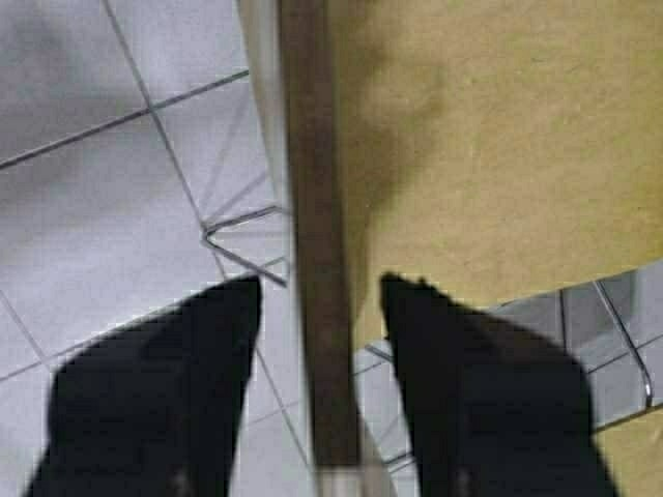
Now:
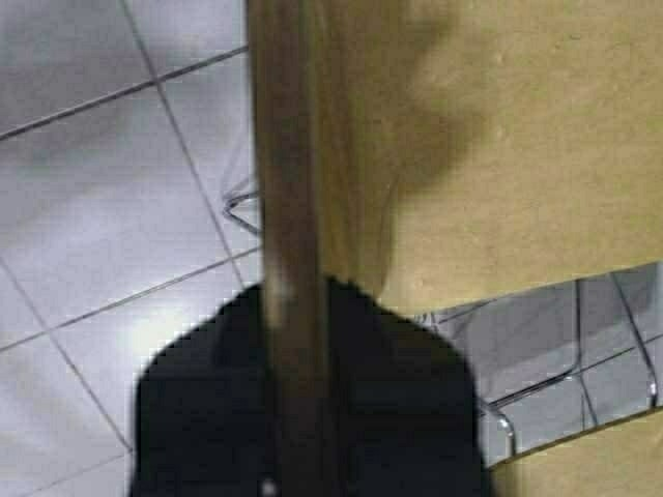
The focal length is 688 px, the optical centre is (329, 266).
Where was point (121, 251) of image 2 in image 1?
[118, 277]
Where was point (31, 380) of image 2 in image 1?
[28, 411]
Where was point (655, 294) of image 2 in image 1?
[637, 303]
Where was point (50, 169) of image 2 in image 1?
[47, 197]
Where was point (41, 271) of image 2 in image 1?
[38, 300]
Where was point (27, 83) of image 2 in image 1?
[24, 113]
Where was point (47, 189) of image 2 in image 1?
[44, 218]
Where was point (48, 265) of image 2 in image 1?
[45, 293]
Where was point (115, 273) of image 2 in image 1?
[112, 300]
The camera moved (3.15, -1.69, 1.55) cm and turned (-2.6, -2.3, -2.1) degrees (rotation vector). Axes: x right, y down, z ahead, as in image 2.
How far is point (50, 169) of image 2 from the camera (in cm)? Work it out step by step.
Match in image 1: (47, 197)
Lens distortion: small
Corrected for the turn = (47, 197) rotated by (2.6, 2.3, 2.1) degrees = (80, 157)
Parallax in x = 80 - 50 = 30 px
Pixels from centre = 80 - 329 = -249 px
Depth = (focal length · move right - pixels from centre · move ahead) / parallax = (688 · 3.15 - (-249) · 1.55) / 30 = (2167.2 - (-385.95)) / 30 = 2553.15 / 30 = 85.1 cm
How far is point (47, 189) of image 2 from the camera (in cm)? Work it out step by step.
Match in image 1: (44, 218)
Lens distortion: small
Corrected for the turn = (44, 218) rotated by (2.6, 2.3, 2.1) degrees = (77, 178)
Parallax in x = 77 - 47 = 30 px
Pixels from centre = 77 - 329 = -252 px
Depth = (focal length · move right - pixels from centre · move ahead) / parallax = (688 · 3.15 - (-252) · 1.55) / 30 = (2167.2 - (-390.6)) / 30 = 2557.8 / 30 = 85.3 cm
